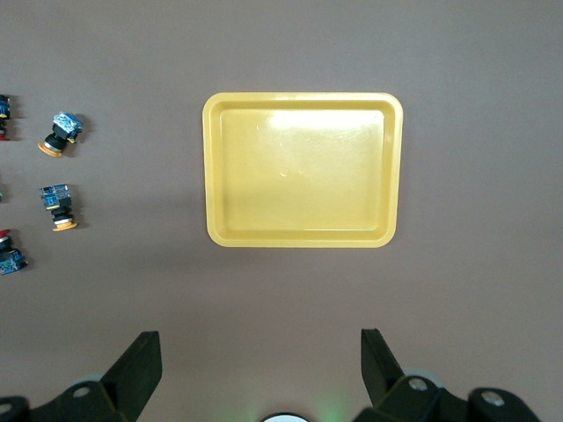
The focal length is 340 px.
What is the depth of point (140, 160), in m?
0.606
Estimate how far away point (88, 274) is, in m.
0.650
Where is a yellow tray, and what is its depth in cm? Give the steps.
Pixel: (212, 176)
Edges: (204, 170), (399, 170)
Apparent size = 399 − 204 = 195 px
Actual size ≈ 33.5 cm
Distance from the camera = focal length × actual size ÷ apparent size = 340 × 33.5 ÷ 195 = 58.4 cm
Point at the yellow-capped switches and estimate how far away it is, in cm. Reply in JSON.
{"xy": [58, 205], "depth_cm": 59.0}
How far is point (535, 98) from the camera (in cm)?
57.2
